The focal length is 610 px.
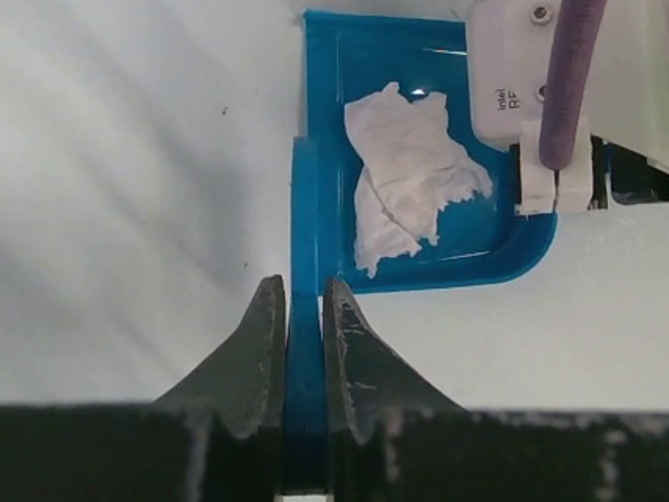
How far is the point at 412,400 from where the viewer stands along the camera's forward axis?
80 millimetres

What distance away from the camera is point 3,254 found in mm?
267

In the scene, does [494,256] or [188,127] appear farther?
[494,256]

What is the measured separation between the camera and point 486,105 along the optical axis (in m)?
0.156

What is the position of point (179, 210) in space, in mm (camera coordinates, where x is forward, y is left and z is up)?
(276, 71, 18)

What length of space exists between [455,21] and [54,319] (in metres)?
0.228

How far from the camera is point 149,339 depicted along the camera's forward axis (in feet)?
0.930

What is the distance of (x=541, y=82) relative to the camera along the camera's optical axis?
148mm

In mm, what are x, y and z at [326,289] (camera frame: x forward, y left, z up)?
(135, 2, -8)

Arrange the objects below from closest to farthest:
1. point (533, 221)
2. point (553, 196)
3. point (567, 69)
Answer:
point (567, 69), point (553, 196), point (533, 221)

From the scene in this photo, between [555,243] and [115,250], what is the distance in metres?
0.212

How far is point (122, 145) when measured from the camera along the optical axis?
267mm

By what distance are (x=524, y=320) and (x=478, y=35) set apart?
0.622 ft

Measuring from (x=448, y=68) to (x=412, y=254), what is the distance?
8.8cm

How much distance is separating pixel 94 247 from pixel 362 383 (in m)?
0.219

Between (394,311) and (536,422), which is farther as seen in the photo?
(394,311)

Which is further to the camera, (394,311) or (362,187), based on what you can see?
(394,311)

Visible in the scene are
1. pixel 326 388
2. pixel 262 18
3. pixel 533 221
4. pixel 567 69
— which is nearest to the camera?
pixel 326 388

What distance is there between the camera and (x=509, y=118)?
0.153 m

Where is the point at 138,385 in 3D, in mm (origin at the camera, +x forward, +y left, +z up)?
(286, 91, -62)

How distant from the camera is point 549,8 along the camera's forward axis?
14.7 cm

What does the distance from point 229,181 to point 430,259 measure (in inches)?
3.95

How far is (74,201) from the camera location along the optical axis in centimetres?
26.8
